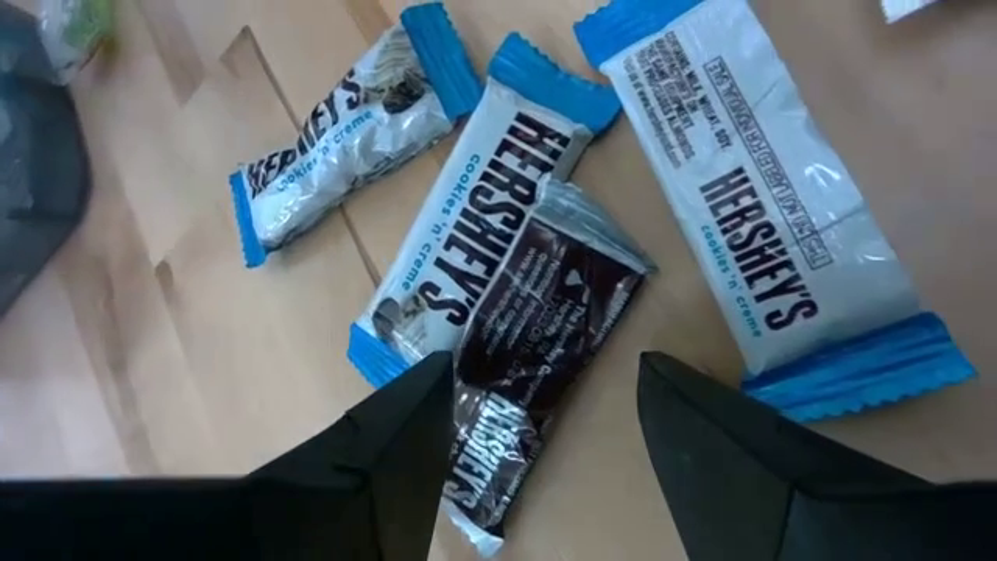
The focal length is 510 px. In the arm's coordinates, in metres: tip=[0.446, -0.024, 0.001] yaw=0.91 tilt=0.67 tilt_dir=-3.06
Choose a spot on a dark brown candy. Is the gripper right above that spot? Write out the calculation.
Dark brown candy: at (538, 318)
Going straight down, the gripper lands at: (549, 373)
Offset right in the image ~ -0.001 m
Offset up in the image ~ 0.012 m
Image right, in the arm's axes = (cos(yaw), sin(yaw)) = (cos(0.91), sin(0.91)) = (0.614, 0.790)
Image up, in the arm's axes = (-sin(yaw), cos(yaw)) = (-0.790, 0.614)
Move = offset right * image right + offset up * image up = -0.001 * (0.614, 0.790) + 0.012 * (-0.790, 0.614) = (-0.010, 0.007) m
Target = tip + move = (0.446, -0.024) + (-0.010, 0.007) = (0.436, -0.017) m
Distance to move = sqrt((-0.010)**2 + 0.007**2) = 0.012 m
Lined up (within 0.02 m)? 0.012 < 0.02, so yes
